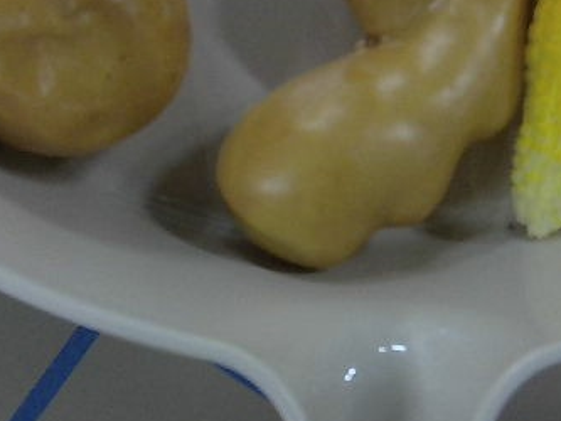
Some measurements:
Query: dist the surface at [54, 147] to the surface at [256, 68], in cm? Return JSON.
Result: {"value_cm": 5.1}
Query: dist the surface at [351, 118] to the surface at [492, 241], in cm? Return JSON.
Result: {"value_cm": 4.1}
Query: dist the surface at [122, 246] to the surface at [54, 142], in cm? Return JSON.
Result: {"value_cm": 2.3}
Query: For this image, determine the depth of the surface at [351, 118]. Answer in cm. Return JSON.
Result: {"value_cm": 15.2}
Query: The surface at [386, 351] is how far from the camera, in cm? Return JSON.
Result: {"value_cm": 13.5}
